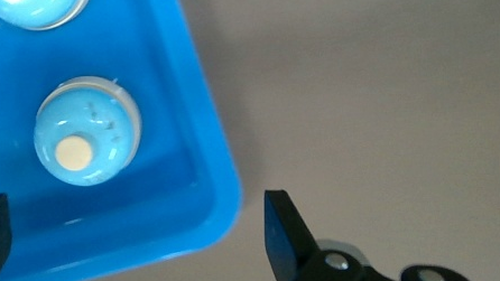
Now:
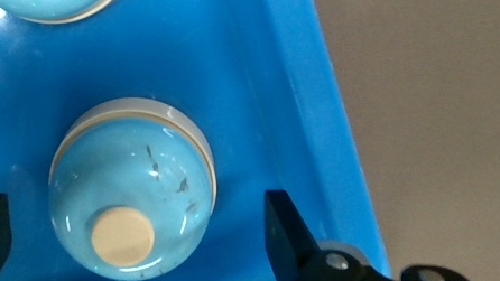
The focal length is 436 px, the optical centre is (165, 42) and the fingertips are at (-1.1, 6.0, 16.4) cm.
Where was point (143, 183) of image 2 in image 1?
[86, 123]
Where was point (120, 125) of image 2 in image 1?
[75, 92]
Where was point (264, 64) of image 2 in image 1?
[163, 55]
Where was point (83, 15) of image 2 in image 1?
[55, 24]
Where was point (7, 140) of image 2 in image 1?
[10, 103]
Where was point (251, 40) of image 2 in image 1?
[156, 41]
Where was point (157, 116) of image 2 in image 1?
[99, 87]
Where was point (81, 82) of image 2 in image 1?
[56, 66]
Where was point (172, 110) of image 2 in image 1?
[110, 83]
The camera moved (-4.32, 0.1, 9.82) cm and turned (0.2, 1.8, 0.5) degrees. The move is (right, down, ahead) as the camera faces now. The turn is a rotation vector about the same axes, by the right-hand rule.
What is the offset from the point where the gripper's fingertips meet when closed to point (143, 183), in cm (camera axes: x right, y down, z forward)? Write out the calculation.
In image 1: (86, 123)
Lens distortion: small
Without the rotation = (86, 123) rotated by (-0.2, -1.8, -0.5) degrees = (72, 126)
Parallax in x = 72 - 143 = -71 px
Pixels from centre = 72 - 165 = -93 px
Depth = (focal length * move right - pixels from centre * move ahead) / parallax = (436 * (-4.32) - (-93) * 9.82) / (-71) = (-1883.52 - (-913.26)) / (-71) = -970.26 / (-71) = 13.7 cm
Right of the camera = (x - centre x) * depth / focal length = (143 - 165) * 13.7 / 436 = -0.7 cm
Down from the camera = (y - centre y) * depth / focal length = (183 - 42) * 13.7 / 436 = 4.4 cm
From the fingertips = (right, down, depth) - fingertips = (-0.7, 4.4, 13.7) - (-1.1, 6.0, 16.4) = (0.4, -1.6, -2.7) cm
Is that point where the fingertips would close? no
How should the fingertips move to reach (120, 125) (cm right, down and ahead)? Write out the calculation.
In image 1: (75, 92)
Lens distortion: small
Without the rotation = (75, 92) rotated by (-0.2, -1.8, -0.5) degrees = (61, 95)
Parallax in x = 61 - 120 = -59 px
Pixels from centre = 61 - 165 = -104 px
Depth = (focal length * move right - pixels from centre * move ahead) / parallax = (436 * (-4.32) - (-104) * 9.82) / (-59) = (-1883.52 - (-1021.28)) / (-59) = -862.24 / (-59) = 14.6 cm
Right of the camera = (x - centre x) * depth / focal length = (120 - 165) * 14.6 / 436 = -1.5 cm
Down from the camera = (y - centre y) * depth / focal length = (125 - 42) * 14.6 / 436 = 2.8 cm
From the fingertips = (right, down, depth) - fingertips = (-1.5, 2.8, 14.6) - (-1.1, 6.0, 16.4) = (-0.4, -3.2, -1.8) cm
Is that point where the fingertips would close? no
